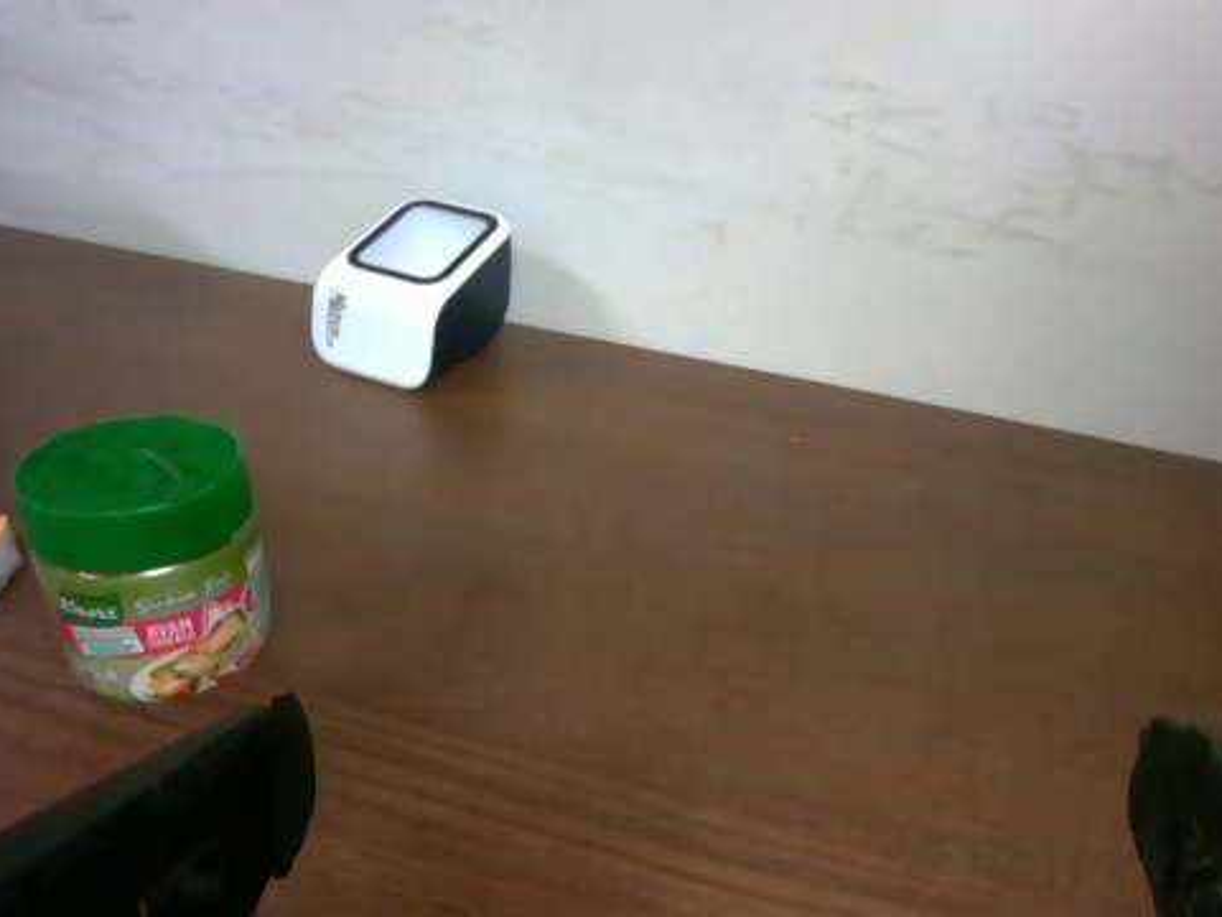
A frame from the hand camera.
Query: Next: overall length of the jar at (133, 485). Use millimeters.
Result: 99 millimeters
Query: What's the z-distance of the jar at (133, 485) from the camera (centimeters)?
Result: 26.7 centimeters
